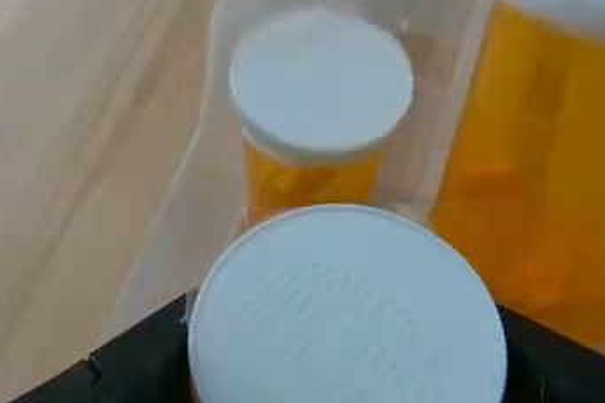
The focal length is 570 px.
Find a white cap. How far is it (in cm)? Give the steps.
Pixel: (348, 346)
Opposite edges: (190, 356), (505, 356)
Span in the image = 505 - 190 = 315 px
Actual span ≈ 4.4 cm
Distance = focal length * actual span / span in the image = 570 * 4.4 / 315 = 8.0 cm
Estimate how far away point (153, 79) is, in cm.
22.5
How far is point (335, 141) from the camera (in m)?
0.130
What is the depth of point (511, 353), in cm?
8.1
